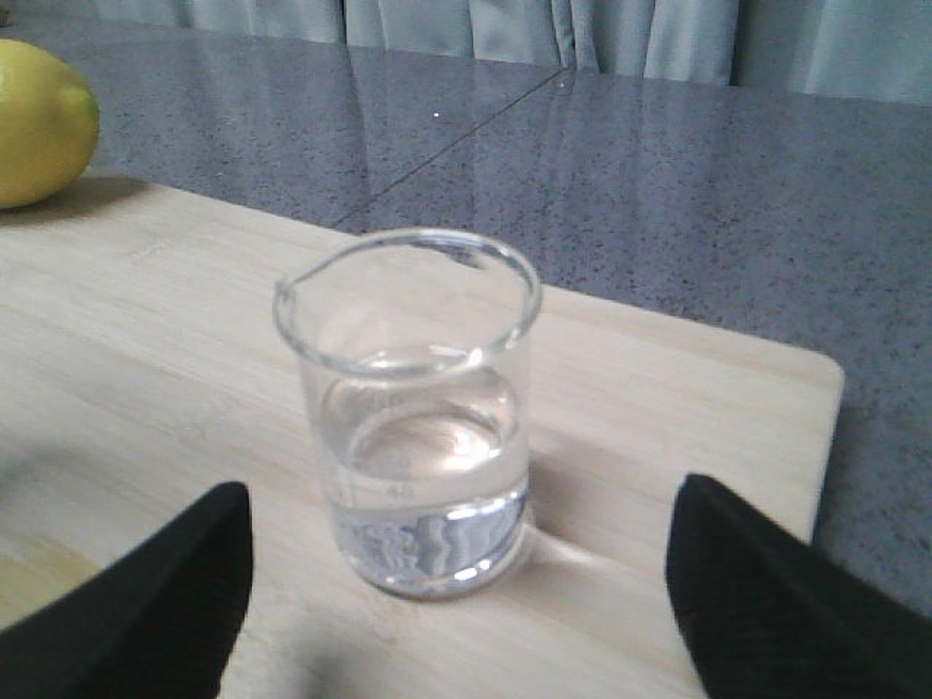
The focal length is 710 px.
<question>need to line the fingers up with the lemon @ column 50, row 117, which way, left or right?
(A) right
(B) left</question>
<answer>B</answer>
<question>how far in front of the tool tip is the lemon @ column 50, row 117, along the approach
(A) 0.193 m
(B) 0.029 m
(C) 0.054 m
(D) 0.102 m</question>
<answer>A</answer>
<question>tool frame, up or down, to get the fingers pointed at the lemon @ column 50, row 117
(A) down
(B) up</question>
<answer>B</answer>
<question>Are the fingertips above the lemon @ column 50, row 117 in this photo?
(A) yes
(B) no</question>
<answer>B</answer>
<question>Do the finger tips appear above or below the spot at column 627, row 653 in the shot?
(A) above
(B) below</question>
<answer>A</answer>
